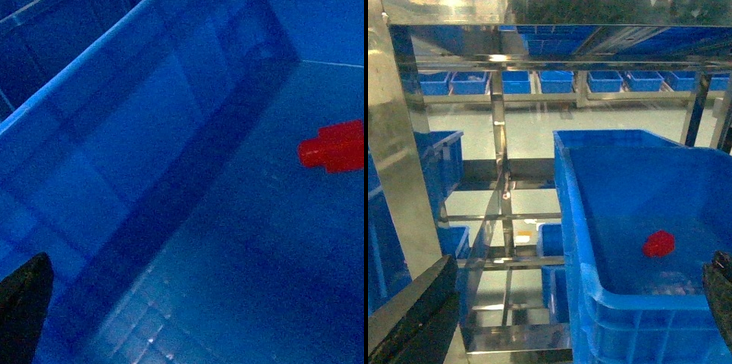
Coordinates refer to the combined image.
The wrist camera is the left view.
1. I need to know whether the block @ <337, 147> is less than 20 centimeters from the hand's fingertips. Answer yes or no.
no
